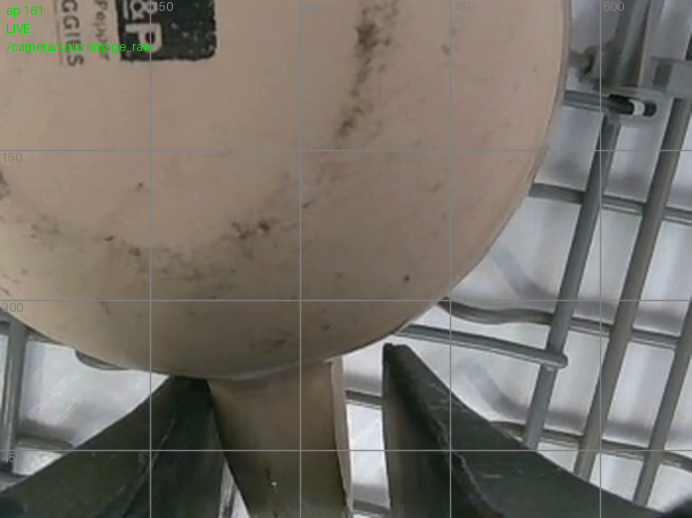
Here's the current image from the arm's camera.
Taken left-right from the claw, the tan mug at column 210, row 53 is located 9 mm to the left.
